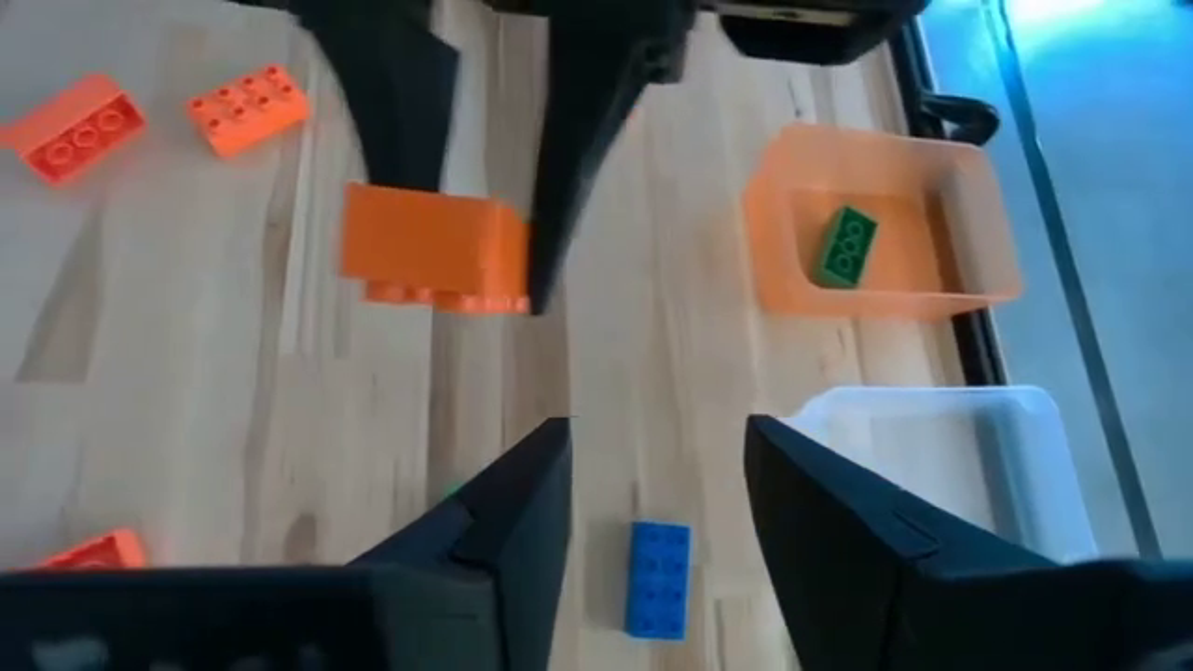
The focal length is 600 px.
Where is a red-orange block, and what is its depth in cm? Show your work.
Position in the image: (254, 105)
Edge pixels: (200, 133), (295, 86)
Size in the image = sqrt((295 - 200)^2 + (133 - 86)^2) = 106 px
True size ≈ 6.4 cm
Depth = focal length * true size / size in the image = 600 * 6.4 / 106 = 36.2 cm
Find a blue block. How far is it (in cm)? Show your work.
Position in the image: (660, 543)
Edge pixels: (630, 579), (686, 583)
Size in the image = sqrt((686 - 630)^2 + (583 - 579)^2) = 56 px
True size ≈ 3.3 cm
Depth = focal length * true size / size in the image = 600 * 3.3 / 56 = 35.4 cm
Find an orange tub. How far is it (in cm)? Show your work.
Position in the image: (942, 269)
Edge pixels: (745, 218), (1006, 226)
Size in the image = sqrt((1006 - 745)^2 + (226 - 218)^2) = 261 px
True size ≈ 20.2 cm
Depth = focal length * true size / size in the image = 600 * 20.2 / 261 = 46.4 cm
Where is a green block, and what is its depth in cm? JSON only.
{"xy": [854, 230], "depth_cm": 46.5}
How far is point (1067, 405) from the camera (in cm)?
160.0
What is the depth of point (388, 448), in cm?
35.4
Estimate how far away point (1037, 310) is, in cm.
167.4
